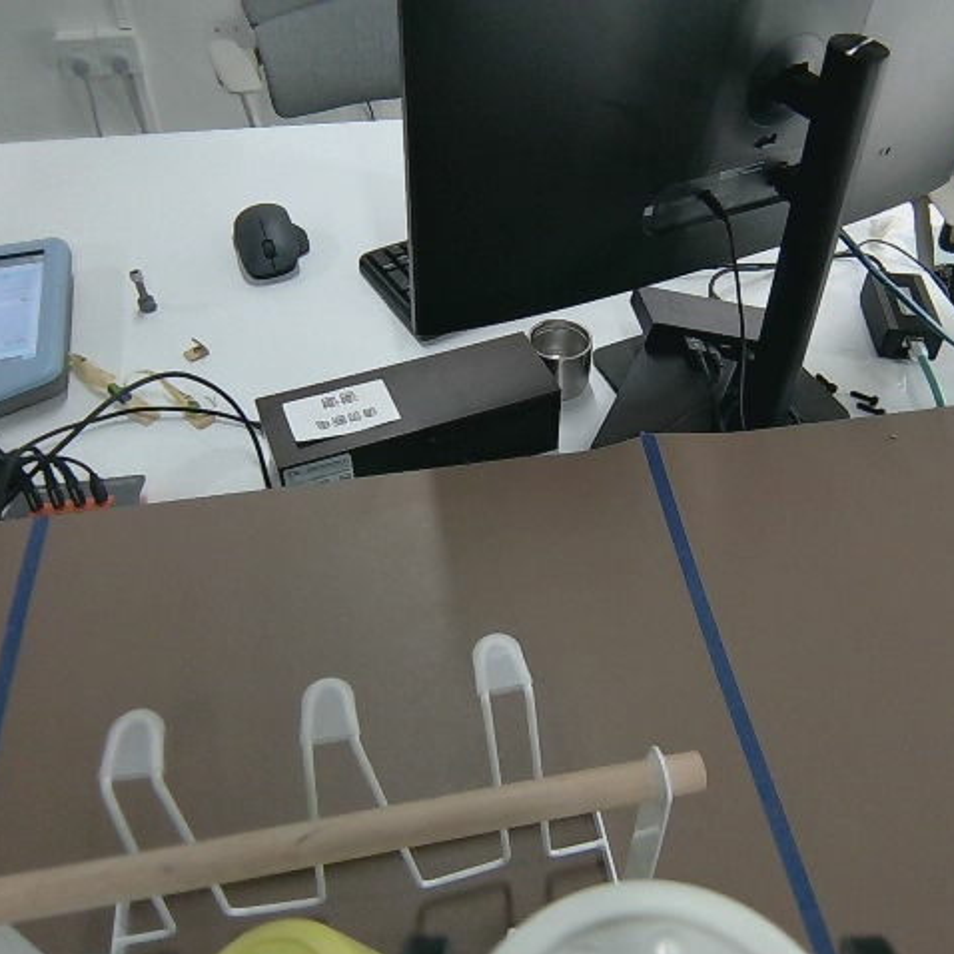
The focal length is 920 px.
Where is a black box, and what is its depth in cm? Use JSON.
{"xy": [485, 400], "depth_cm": 72.7}
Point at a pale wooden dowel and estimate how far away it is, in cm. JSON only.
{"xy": [64, 889], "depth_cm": 27.3}
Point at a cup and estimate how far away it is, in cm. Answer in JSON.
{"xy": [559, 340], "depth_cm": 81.1}
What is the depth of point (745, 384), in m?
0.765
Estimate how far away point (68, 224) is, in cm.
97.1
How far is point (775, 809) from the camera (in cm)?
48.1
